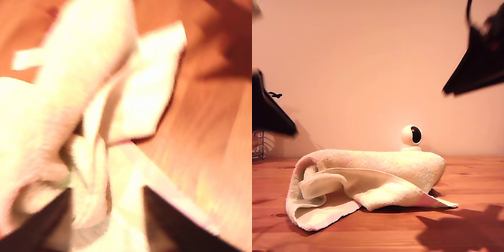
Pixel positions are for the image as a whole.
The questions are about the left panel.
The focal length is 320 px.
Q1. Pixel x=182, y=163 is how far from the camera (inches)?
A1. 10.6

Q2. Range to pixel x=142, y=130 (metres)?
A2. 0.279

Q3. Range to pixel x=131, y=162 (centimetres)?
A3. 27.6

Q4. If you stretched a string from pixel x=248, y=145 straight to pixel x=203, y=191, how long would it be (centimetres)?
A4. 5.3

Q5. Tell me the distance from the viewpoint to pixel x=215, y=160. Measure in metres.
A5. 0.265

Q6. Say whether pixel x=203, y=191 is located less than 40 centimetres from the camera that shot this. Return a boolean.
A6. True

